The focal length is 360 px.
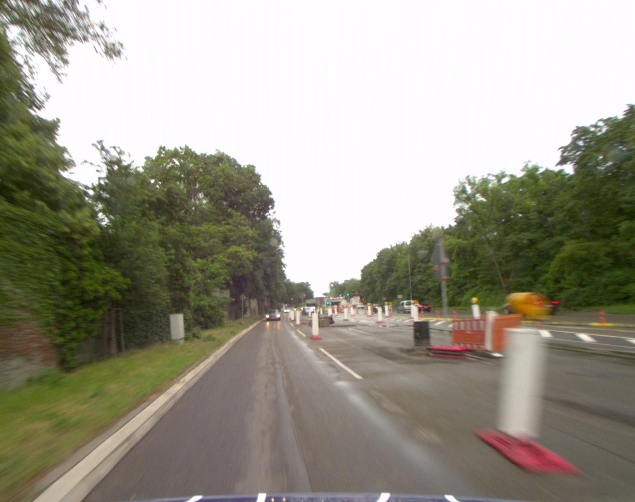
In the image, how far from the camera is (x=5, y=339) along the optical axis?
6816mm

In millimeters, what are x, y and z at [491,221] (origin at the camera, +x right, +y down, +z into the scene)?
(16731, -2506, 40515)

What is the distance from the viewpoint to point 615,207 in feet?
109

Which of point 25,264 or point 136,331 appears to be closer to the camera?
point 25,264

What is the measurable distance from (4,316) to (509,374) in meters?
9.21

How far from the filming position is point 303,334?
2143 centimetres

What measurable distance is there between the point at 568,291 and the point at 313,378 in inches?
1313

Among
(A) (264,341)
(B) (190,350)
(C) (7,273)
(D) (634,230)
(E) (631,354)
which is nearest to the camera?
(C) (7,273)

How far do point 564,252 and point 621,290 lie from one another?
455 centimetres

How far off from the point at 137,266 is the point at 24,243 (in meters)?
5.23

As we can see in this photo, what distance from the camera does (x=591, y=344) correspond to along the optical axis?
13071mm

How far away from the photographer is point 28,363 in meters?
7.23

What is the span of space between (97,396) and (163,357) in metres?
6.25

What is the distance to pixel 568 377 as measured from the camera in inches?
327

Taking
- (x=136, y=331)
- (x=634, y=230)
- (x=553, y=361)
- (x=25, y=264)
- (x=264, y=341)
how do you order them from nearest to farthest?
1. (x=25, y=264)
2. (x=553, y=361)
3. (x=136, y=331)
4. (x=264, y=341)
5. (x=634, y=230)

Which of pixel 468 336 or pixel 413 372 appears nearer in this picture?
pixel 413 372

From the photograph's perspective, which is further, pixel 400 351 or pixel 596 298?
pixel 596 298

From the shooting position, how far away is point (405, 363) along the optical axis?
413 inches

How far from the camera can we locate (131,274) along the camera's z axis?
40.7 ft

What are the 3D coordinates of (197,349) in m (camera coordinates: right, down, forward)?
(-4.76, 3.83, 13.34)

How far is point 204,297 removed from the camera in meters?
25.4

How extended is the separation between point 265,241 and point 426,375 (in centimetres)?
3861

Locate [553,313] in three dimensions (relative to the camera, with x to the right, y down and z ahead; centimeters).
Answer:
(1737, 500, 3014)
